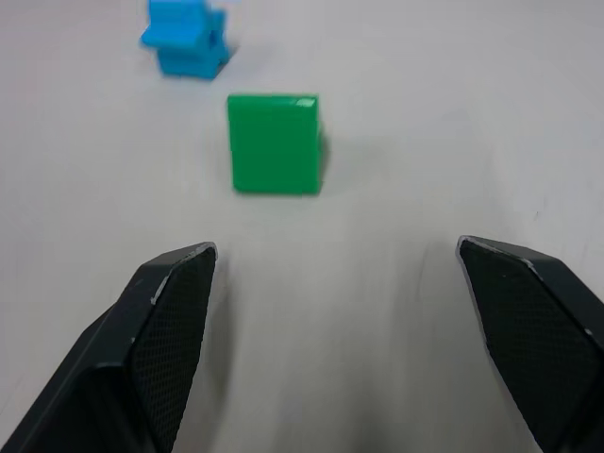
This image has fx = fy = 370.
Q1. Tell me the distance between the camera and point <461, 274>. Answer in centimetres.
A1. 10.7 centimetres

Q2. closer to camera: point <229, 382> or point <290, 125>?
A2. point <229, 382>

Q3. Distance between point <441, 411> and point <305, 332> please
Answer in centimetres.
A3. 3.7 centimetres

